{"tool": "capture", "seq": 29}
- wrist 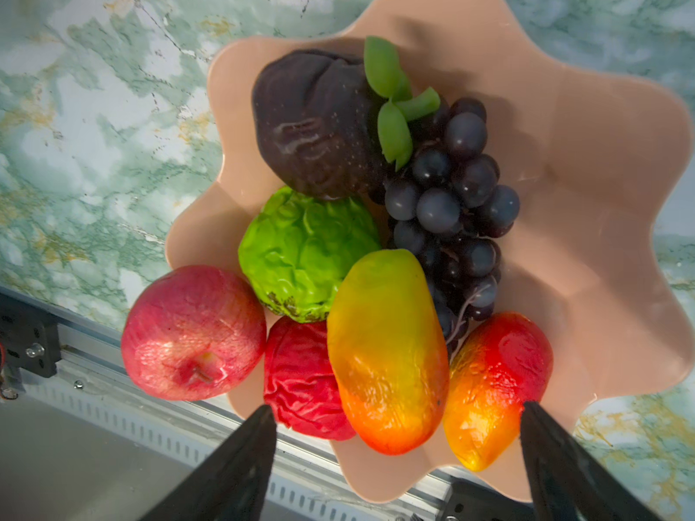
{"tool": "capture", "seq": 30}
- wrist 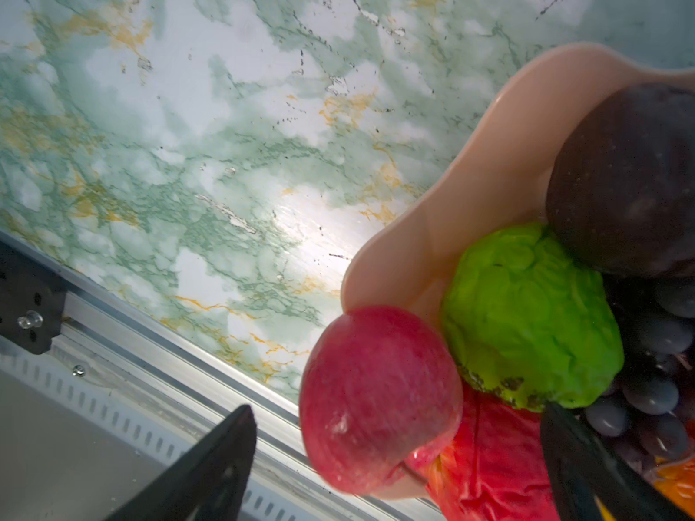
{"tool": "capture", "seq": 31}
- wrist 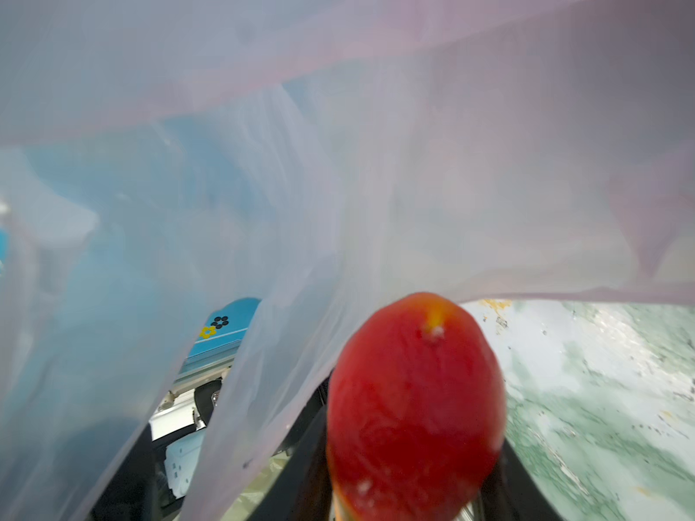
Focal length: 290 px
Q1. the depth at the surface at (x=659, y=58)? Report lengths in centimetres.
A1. ~10.0 cm

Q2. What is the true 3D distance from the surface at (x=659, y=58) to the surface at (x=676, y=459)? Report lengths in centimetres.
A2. ~18.0 cm

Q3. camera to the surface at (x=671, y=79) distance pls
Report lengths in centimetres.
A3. ~9.8 cm

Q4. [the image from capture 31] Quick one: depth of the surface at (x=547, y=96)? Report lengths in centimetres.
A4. ~14.2 cm

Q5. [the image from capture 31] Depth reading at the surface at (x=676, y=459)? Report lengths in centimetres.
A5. ~12.2 cm

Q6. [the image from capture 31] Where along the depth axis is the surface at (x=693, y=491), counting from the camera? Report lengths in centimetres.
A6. ~11.9 cm

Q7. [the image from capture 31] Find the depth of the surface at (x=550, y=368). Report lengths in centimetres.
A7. ~17.3 cm

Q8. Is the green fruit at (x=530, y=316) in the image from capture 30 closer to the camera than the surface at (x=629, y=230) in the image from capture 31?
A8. Yes

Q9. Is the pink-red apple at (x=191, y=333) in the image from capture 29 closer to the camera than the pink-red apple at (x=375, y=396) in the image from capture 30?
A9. No

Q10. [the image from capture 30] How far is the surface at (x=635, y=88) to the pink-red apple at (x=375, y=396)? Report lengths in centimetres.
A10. ~11.8 cm

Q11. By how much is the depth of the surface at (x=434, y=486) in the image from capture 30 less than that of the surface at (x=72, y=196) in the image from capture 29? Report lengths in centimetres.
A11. 15.8 cm

